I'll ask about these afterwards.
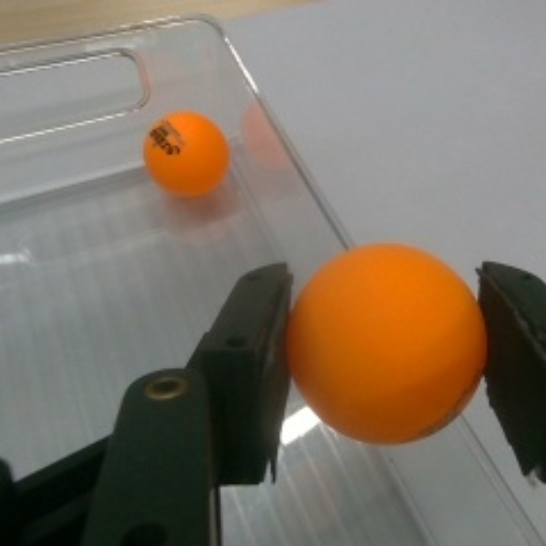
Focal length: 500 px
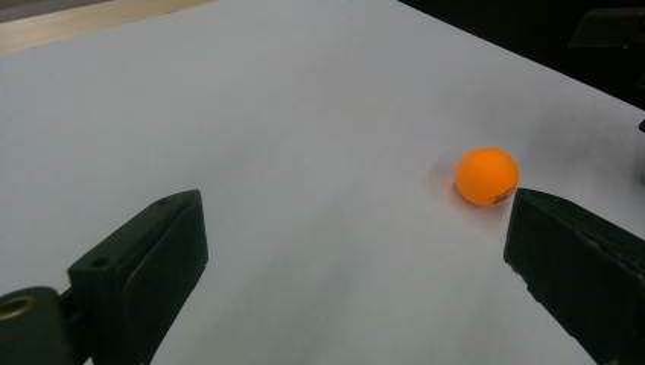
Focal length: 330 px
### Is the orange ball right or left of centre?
Right.

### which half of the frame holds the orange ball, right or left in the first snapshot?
Left.

